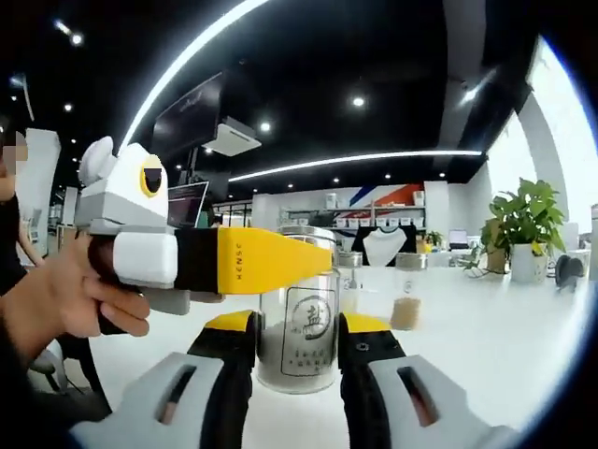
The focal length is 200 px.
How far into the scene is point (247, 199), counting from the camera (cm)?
585.8 cm

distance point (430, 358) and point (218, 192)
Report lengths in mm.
2085 mm

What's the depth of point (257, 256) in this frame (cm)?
7.3 cm

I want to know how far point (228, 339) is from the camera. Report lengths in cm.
7.0 cm

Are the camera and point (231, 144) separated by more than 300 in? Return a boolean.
false

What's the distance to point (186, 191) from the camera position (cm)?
79.1 cm

